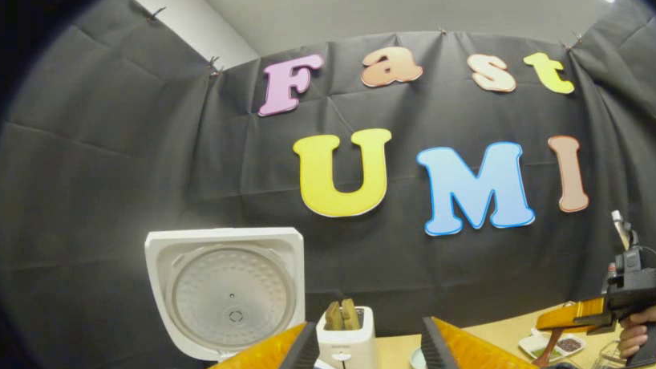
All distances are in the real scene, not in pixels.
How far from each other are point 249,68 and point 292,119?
0.51 metres

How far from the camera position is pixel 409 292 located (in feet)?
2.39

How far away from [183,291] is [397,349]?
64.9 cm

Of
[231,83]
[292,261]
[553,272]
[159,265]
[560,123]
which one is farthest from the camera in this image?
[231,83]

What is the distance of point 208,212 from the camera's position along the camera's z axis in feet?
3.19

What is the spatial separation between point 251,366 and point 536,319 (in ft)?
3.04

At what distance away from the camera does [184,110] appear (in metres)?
1.01

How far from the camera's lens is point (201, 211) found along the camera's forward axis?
3.217ft

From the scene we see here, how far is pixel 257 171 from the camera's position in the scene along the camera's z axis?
970mm

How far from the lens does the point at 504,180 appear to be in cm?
69.7

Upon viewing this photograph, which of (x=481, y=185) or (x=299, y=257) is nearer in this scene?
(x=299, y=257)

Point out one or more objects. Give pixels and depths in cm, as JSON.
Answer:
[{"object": "white chopstick holder", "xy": [349, 350], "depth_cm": 42.4}]

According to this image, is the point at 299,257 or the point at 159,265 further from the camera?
the point at 299,257

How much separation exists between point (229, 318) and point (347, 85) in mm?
984

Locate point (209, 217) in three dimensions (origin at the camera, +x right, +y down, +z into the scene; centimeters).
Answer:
(-49.0, 13.9, 96.6)

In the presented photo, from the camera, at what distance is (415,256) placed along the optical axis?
0.74m

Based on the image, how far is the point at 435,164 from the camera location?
0.78 meters

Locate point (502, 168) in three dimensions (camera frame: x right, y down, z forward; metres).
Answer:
(0.571, -0.076, 0.706)
